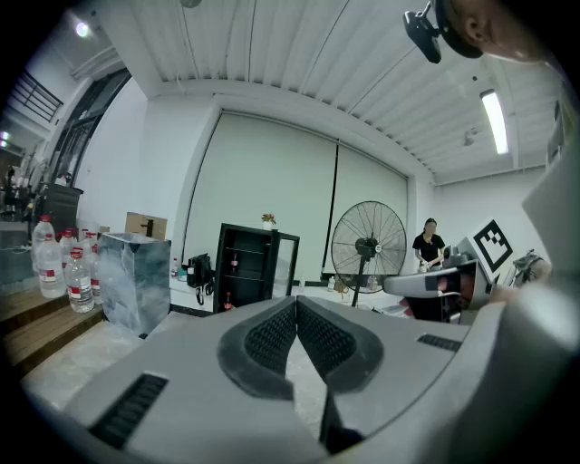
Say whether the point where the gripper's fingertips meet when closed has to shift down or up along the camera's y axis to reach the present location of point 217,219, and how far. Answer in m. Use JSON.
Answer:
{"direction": "up", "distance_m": 0.177}

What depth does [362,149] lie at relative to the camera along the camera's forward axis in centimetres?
191.6

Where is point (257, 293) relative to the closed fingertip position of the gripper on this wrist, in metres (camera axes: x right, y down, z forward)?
(-0.319, 0.524, 1.060)

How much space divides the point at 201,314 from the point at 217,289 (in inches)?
30.14

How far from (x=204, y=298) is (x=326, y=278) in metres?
1.505

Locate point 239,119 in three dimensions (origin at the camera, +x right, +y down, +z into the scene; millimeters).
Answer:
(-717, -1544, 1508)

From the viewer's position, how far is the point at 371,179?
6.499 ft

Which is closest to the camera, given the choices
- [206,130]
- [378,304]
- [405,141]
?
[206,130]

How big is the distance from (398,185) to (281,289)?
108.36 inches

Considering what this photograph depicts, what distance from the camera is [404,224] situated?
7.139 feet

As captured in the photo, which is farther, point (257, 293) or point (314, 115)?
point (314, 115)

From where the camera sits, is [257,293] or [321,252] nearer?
[257,293]

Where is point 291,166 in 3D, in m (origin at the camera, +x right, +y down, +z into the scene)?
(-0.004, -0.826, 1.651)

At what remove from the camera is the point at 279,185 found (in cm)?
160.8

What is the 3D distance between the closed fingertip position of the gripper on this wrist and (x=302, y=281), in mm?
1555

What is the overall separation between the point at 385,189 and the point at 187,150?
2.945m

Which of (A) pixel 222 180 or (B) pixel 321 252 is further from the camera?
(B) pixel 321 252

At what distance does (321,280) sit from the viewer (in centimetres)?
173.5

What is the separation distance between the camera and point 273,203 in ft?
5.197

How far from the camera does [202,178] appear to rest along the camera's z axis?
140.7 centimetres

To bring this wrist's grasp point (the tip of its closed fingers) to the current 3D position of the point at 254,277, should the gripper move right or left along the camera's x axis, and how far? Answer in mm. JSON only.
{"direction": "left", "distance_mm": 342}

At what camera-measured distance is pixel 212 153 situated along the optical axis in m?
1.429

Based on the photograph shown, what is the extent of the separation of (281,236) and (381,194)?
2050mm

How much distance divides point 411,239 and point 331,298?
195.8 centimetres

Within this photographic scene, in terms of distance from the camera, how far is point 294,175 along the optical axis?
166.0 cm

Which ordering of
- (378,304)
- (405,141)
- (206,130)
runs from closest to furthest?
(206,130) → (378,304) → (405,141)

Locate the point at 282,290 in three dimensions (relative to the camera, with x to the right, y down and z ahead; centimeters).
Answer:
(-8.4, 53.8, 116.2)
